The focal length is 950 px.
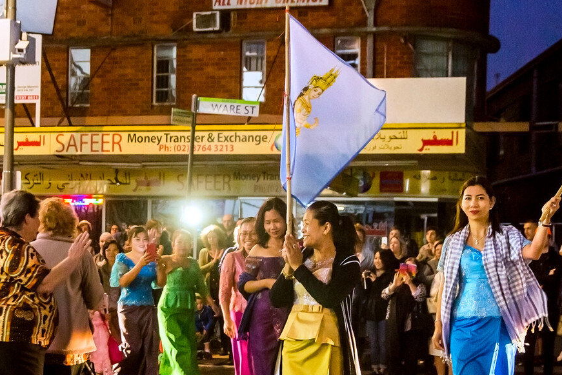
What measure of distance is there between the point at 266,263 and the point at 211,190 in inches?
629

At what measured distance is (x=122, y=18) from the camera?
24394 millimetres

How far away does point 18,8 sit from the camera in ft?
79.7

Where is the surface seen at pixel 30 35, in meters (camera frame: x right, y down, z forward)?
(-3.74, -2.27, 14.22)

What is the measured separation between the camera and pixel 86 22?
80.7 ft

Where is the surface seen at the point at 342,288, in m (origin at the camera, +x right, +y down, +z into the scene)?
(0.36, 0.60, 5.62)

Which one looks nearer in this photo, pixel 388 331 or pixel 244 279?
pixel 244 279

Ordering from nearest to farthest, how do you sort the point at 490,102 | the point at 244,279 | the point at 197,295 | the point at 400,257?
1. the point at 244,279
2. the point at 197,295
3. the point at 400,257
4. the point at 490,102

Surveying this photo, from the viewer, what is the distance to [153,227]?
1112 cm

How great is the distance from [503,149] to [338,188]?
722 inches

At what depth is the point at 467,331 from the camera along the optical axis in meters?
6.15

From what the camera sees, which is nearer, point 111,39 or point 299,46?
point 299,46

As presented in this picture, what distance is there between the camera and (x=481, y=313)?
6098 mm

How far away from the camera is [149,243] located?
25.1 ft

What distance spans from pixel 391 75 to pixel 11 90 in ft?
34.0

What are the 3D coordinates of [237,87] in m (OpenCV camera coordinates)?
(-1.06, -2.45, 23.41)

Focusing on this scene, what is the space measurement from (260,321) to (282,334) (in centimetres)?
189

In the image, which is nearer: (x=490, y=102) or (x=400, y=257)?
(x=400, y=257)

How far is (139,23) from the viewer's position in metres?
24.2

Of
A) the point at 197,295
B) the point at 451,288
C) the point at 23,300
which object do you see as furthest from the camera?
the point at 197,295

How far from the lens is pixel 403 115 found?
20249mm

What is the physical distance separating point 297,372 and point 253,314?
2.11m

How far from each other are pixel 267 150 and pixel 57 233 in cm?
1372
